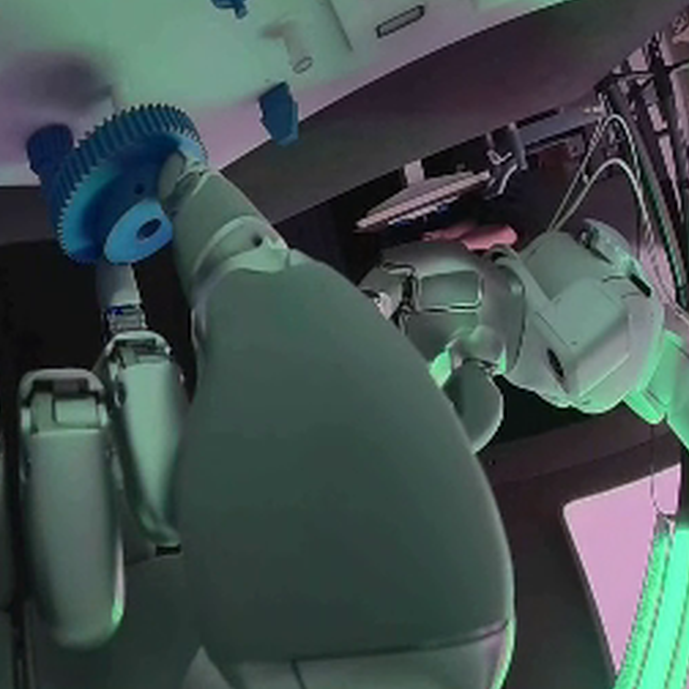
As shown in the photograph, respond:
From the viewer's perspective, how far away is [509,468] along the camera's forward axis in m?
2.796

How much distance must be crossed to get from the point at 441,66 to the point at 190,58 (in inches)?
7.67

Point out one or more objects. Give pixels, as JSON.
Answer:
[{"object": "gear", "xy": [124, 190]}]

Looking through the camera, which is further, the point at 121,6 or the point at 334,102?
the point at 334,102

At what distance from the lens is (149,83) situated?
0.411 ft

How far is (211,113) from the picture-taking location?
18.0 cm

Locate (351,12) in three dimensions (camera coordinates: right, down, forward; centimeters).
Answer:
(1.1, -11.0, 13.5)

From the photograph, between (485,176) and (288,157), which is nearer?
(288,157)

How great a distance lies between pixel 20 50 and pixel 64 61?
0.059 ft

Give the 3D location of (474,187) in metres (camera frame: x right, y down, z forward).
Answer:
(0.584, -0.523, 1.554)

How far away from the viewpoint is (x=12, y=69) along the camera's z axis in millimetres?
71

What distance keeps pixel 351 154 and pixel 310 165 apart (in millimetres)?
55

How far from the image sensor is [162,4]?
91 millimetres

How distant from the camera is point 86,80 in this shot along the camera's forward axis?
0.100 meters

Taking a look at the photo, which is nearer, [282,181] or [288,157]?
[288,157]

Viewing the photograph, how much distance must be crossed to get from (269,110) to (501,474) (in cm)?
300.0

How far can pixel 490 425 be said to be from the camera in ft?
0.796

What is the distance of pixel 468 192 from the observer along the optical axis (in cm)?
160.3
